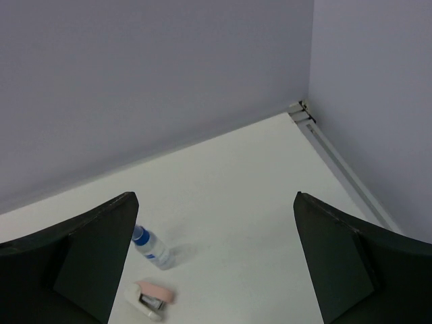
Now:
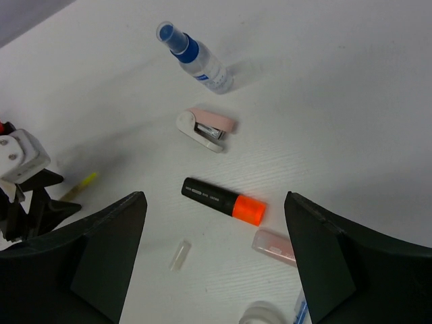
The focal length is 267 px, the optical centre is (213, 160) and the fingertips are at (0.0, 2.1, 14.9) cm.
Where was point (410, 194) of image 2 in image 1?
out of view
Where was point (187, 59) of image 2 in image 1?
[140, 242]
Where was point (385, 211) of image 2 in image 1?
out of view
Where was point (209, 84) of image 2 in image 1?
[155, 262]
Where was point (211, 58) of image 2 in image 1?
[158, 242]
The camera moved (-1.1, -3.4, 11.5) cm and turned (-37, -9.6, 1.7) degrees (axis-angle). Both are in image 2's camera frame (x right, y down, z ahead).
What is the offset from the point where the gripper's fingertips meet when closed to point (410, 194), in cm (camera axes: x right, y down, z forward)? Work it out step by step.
In image 1: out of view, so can't triangulate
Estimated depth: about 25.5 cm
Right of the camera: about 19.1 cm
Down from the camera: about 3.3 cm
Offset = (right, down, depth) - fingertips = (19.1, 3.3, 25.5) - (0.0, 2.1, 14.9) = (19.1, 1.2, 10.6) cm
Between the fingers? no
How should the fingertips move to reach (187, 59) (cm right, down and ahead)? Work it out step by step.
In image 1: (140, 242)
Lens distortion: small
Corrected for the turn = (140, 242) rotated by (37, 9.6, -1.7) degrees = (187, 64)
Parallax in y = 64 - 59 = 5 px, too small to triangulate
Estimated depth: about 24.4 cm
Right of the camera: about -2.4 cm
Down from the camera: about -9.4 cm
Offset = (right, down, depth) - fingertips = (-2.4, -9.4, 24.4) - (0.0, 2.1, 14.9) = (-2.4, -11.5, 9.5) cm
Between the fingers? no
